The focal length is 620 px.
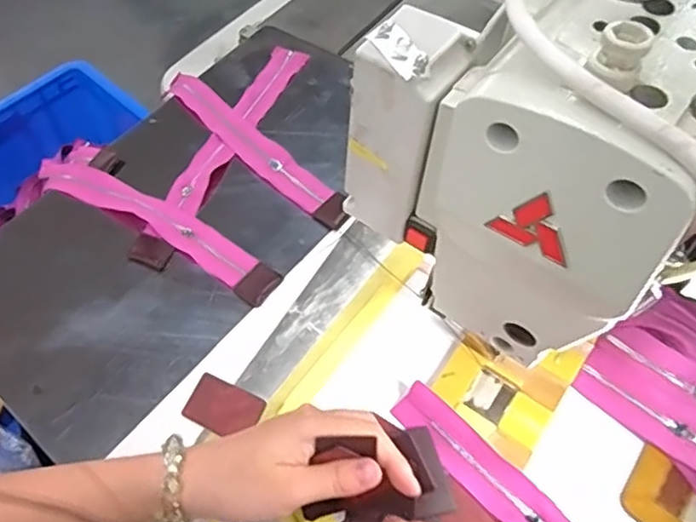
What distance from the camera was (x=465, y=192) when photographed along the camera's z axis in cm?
30.3

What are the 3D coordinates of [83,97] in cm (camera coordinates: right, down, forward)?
(-44.5, -27.4, 95.6)

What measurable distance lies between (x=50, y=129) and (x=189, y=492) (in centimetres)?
81.7

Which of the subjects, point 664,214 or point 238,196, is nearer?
point 664,214

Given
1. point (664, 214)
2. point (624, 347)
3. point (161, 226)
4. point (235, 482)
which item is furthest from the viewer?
point (161, 226)

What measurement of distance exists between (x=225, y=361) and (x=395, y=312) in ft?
0.441

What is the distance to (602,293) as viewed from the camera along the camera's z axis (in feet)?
0.968

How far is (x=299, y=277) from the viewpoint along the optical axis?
1.653 feet

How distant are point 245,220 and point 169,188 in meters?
0.082

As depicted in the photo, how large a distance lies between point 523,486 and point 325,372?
0.141 meters

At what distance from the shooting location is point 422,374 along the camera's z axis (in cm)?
47.2

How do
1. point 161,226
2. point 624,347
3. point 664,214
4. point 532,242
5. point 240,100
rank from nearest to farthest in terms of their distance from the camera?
1. point 664,214
2. point 532,242
3. point 624,347
4. point 161,226
5. point 240,100

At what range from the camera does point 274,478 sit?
0.361 m

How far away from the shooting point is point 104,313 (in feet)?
1.571

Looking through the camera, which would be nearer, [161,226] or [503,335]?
[503,335]

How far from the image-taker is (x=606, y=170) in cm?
25.5

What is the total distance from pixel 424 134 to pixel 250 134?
0.316 m

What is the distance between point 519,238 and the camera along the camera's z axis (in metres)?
0.298

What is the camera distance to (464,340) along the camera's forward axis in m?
0.481

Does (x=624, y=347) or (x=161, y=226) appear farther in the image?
(x=161, y=226)

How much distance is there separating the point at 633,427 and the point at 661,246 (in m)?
0.233

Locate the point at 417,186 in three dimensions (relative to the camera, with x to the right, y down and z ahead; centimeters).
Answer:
(3.5, -4.1, 34.0)

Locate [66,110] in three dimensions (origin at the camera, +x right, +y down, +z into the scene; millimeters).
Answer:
(-474, -253, 954)
